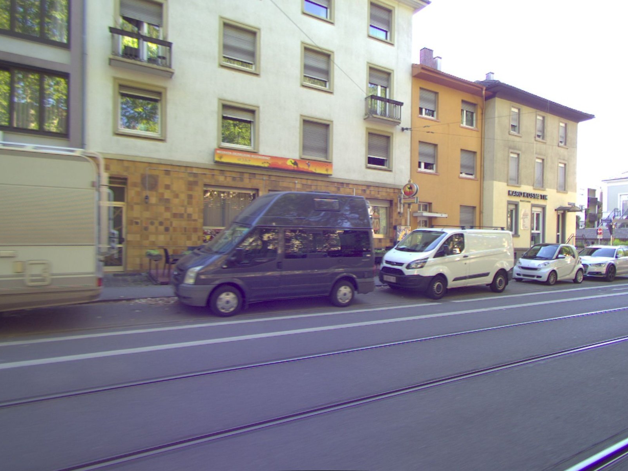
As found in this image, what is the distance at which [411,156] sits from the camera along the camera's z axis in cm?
2030

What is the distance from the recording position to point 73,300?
22.0 feet

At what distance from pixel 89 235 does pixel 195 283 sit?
205 cm

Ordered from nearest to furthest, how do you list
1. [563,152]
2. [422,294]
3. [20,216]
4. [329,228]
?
[20,216]
[329,228]
[422,294]
[563,152]

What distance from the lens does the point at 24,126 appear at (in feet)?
41.4

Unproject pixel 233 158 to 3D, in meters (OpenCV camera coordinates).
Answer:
(-3.17, -2.90, 15.33)

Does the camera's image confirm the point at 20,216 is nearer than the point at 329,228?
Yes

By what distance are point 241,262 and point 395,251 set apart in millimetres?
5173

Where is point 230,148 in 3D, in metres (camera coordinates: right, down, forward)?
(-3.32, -3.35, 15.64)

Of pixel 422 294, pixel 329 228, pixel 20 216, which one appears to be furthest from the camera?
pixel 422 294

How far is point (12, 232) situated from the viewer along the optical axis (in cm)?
625

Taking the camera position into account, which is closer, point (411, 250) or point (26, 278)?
point (26, 278)

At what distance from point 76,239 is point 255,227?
3.27 meters

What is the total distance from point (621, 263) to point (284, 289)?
16.7 m

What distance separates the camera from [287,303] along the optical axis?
9.48 meters

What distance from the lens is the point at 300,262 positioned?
893 centimetres

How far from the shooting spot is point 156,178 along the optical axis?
46.4 feet

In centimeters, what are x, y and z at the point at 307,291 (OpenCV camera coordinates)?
(-16, 127, 906)

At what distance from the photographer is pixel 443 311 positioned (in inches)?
329

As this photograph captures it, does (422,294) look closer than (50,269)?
No

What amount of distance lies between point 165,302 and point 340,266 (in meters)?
4.13

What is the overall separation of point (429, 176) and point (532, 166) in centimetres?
838

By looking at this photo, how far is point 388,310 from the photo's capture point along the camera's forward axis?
8751mm
